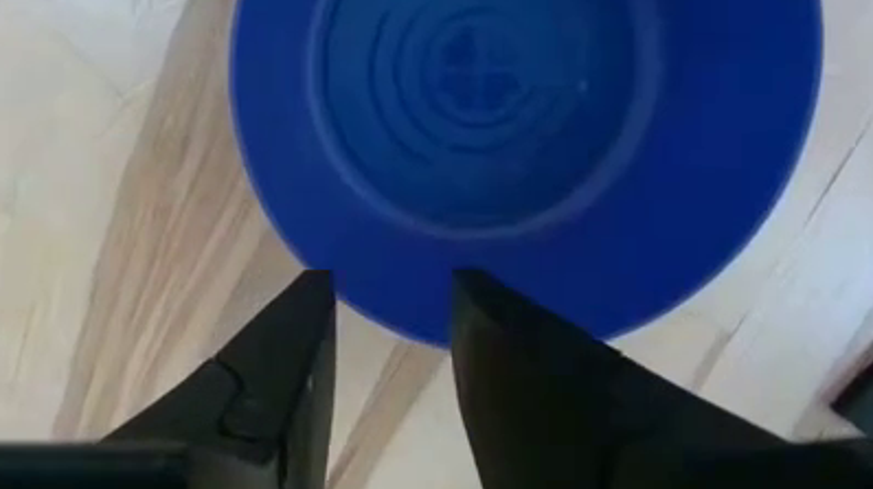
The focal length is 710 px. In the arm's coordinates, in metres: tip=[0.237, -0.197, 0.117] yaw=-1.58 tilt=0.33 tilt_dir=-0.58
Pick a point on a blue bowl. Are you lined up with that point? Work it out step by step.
Blue bowl: at (527, 33)
Going straight down, the gripper lands at: (327, 240)
Offset right in the picture ~ 0.058 m
Offset up in the picture ~ 0.053 m
Picture right, in the arm's axes = (cos(yaw), sin(yaw)) = (cos(-1.58), sin(-1.58)) = (-0.009, -1.000)
Picture up, in the arm's axes = (-sin(yaw), cos(yaw)) = (1.000, -0.009)
Move = offset right * picture right + offset up * picture up = 0.058 * (-0.009, -1.000) + 0.053 * (1.000, -0.009) = (0.052, -0.058) m
New position = tip + move = (0.237, -0.197) + (0.052, -0.058) = (0.289, -0.255) m
Distance to move = sqrt(0.052**2 + (-0.058)**2) = 0.078 m
Lined up (within 0.02 m)? 0.078 >= 0.02, so no
